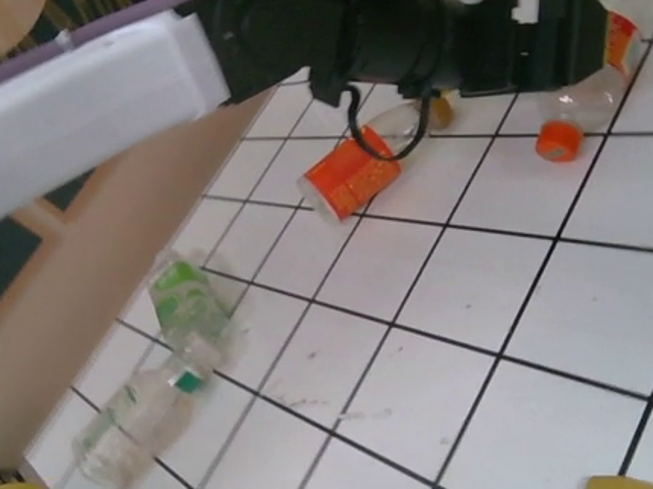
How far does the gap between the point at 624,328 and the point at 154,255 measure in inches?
23.88

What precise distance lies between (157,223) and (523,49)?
59.5 centimetres

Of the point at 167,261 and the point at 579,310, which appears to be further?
the point at 167,261

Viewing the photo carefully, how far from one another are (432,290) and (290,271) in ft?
0.562

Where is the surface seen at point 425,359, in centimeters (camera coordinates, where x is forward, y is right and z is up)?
(45.1, 7.5, -8.7)

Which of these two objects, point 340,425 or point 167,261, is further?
point 167,261

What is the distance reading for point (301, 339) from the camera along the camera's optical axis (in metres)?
0.540

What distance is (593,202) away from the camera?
0.451 metres

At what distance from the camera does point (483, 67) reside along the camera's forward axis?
0.411 meters

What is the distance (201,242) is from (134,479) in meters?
0.301

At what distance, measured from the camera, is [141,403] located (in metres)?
0.532

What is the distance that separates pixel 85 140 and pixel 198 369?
1.007 feet

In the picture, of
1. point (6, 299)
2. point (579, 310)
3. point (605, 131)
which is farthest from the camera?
point (6, 299)

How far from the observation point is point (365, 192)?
1.873 feet

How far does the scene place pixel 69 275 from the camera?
0.778 metres

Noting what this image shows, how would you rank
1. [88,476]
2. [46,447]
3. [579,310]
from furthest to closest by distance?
[46,447] > [88,476] > [579,310]

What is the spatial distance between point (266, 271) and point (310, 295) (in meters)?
0.081

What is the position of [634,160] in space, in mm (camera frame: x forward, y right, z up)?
(453, 225, 61)

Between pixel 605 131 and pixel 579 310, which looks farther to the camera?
pixel 605 131

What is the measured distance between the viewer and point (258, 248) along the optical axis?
664mm

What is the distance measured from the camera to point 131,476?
0.547 metres

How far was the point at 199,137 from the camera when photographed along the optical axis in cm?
89.3

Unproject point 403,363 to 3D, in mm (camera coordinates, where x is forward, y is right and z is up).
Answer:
(461, 59, -92)
